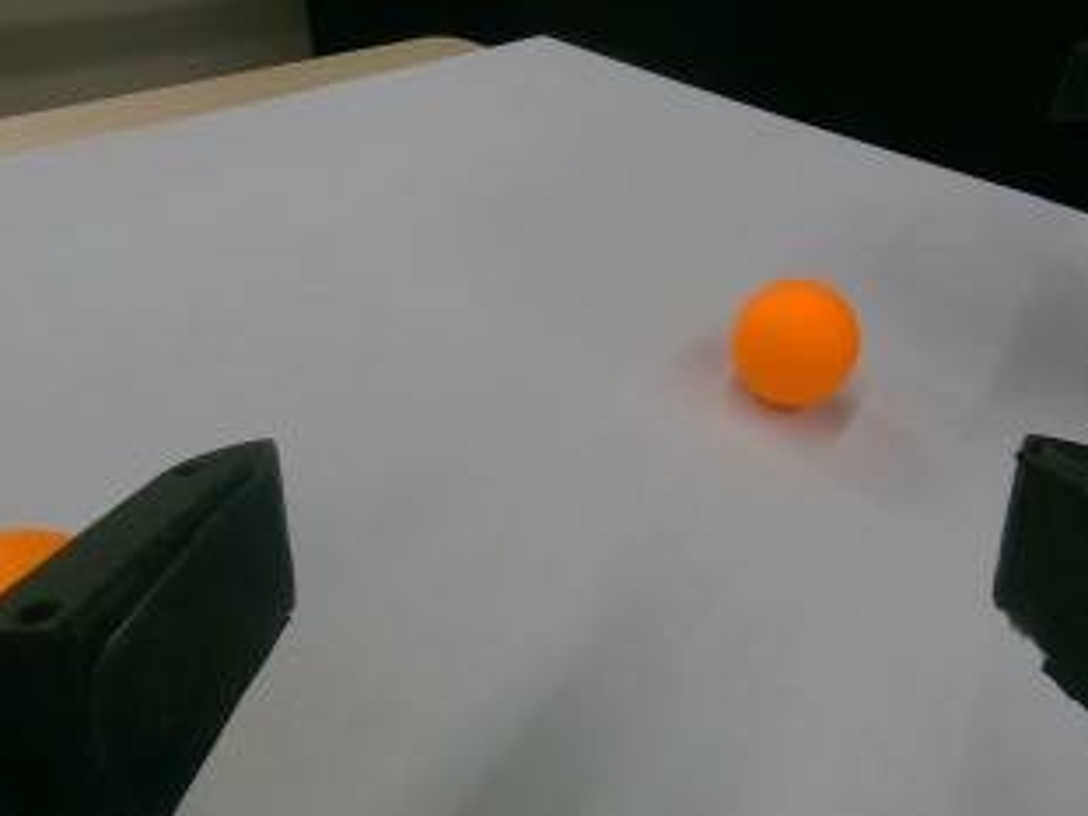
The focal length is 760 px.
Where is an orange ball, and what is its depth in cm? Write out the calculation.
Pixel: (795, 330)
Endpoints: (795, 281), (795, 408)
Size in the image = 408 - 281 = 127 px
True size: about 3.9 cm
Distance from the camera = focal length * true size / size in the image = 760 * 3.9 / 127 = 23.3 cm
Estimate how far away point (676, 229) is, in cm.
34.4
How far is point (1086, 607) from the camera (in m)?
0.07
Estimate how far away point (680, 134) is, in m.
0.44
